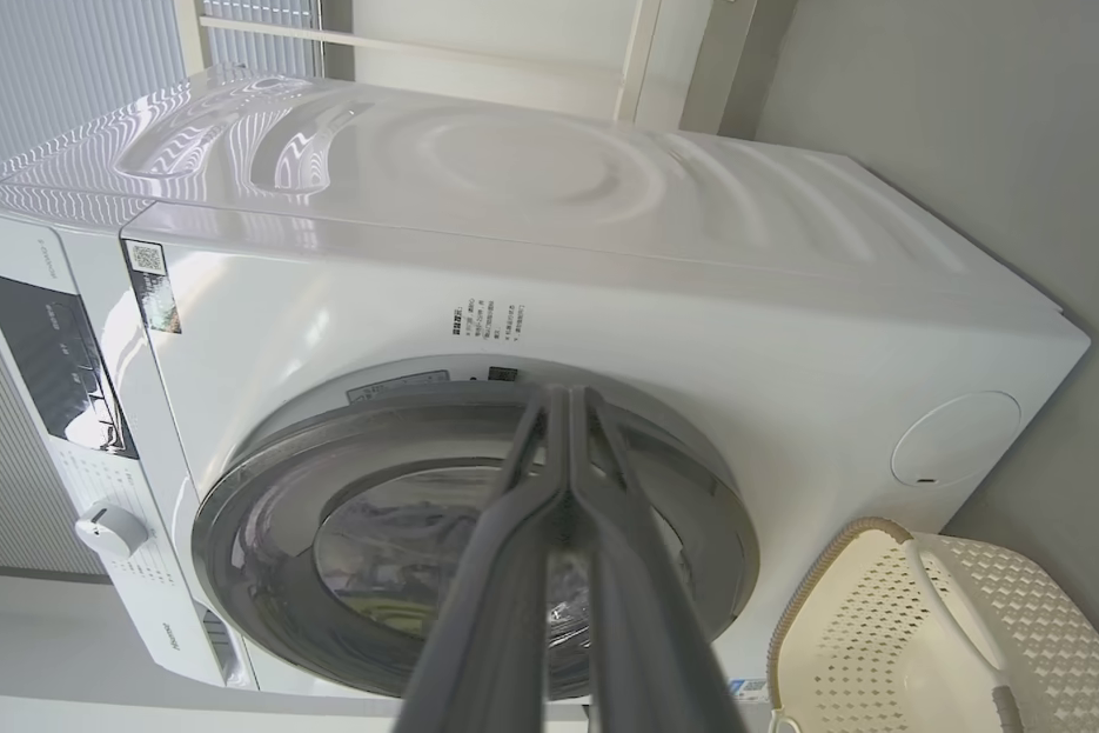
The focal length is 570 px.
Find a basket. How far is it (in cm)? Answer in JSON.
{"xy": [888, 660], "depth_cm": 56.8}
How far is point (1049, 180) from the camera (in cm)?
47.2
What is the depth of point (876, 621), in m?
0.553
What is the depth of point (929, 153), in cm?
61.3
